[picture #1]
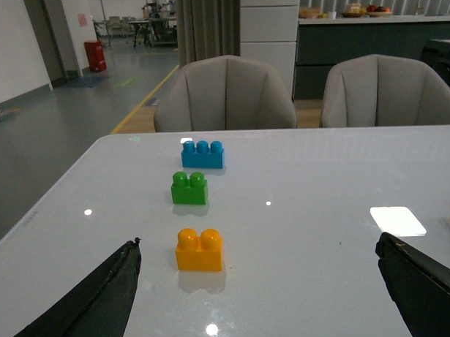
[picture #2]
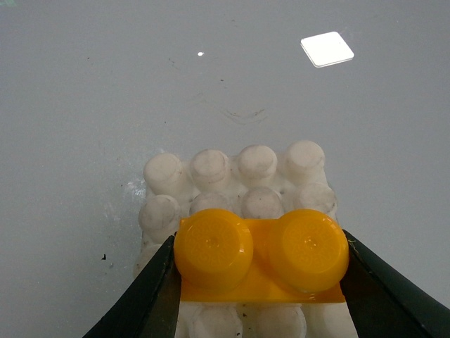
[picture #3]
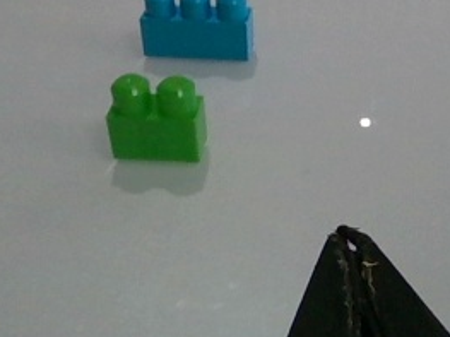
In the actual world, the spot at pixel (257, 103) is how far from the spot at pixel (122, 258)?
~18.6 centimetres
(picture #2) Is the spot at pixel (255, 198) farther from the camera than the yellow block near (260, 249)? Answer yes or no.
yes
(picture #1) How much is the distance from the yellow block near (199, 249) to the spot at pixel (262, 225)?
~14.4 centimetres
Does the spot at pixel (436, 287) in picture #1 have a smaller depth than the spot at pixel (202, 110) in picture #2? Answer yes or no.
yes
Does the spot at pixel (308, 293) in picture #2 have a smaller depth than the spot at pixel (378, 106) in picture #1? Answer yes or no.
yes
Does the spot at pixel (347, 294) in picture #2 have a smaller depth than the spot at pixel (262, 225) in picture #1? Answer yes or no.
yes
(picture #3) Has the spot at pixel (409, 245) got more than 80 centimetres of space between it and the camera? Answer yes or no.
no
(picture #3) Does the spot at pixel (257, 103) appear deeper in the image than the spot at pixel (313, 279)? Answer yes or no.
yes
